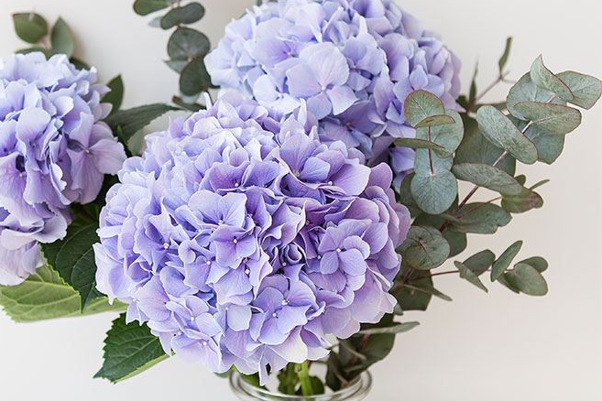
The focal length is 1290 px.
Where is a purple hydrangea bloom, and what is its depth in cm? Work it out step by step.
Position in the image: (250, 237)
Edges: (99, 229), (396, 245)
Size in pixels = sqrt((396 - 99)^2 + (245 - 229)^2) = 297 px
True size ≈ 17.3 cm
Depth = focal length * true size / size in pixels = 1290 * 17.3 / 297 = 75.1 cm
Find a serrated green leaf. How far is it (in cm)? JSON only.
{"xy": [48, 298], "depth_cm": 90.4}
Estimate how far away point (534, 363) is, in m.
1.063
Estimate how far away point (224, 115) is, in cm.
78.3
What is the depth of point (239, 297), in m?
0.736
